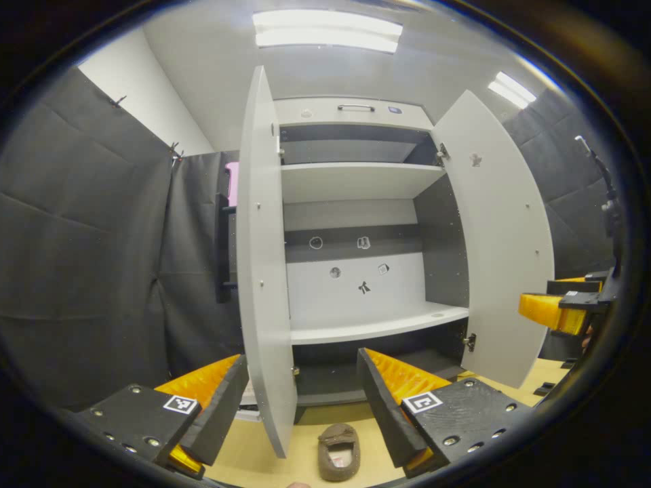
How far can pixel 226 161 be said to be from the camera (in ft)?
4.041

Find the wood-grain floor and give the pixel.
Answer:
[255, 454]

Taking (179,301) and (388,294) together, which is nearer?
(388,294)

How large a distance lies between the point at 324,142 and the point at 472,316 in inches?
30.26

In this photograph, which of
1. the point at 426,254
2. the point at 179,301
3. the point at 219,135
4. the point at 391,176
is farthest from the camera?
the point at 219,135

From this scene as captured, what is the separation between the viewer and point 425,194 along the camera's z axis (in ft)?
2.366

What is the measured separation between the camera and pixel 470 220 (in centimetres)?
47.9

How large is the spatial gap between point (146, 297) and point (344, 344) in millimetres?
934

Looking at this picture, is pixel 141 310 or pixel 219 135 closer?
pixel 141 310

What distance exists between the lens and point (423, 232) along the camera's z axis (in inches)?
30.26

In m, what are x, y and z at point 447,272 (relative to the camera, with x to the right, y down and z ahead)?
(0.393, 0.098, 0.614)

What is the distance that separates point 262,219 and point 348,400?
0.489m

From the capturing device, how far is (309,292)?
0.730 m

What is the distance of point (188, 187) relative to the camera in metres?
1.110

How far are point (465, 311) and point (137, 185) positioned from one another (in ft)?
4.902

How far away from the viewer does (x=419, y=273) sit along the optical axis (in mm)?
780

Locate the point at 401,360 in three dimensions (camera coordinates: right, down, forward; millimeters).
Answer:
(263, 424, 581)

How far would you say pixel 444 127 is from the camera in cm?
50.3
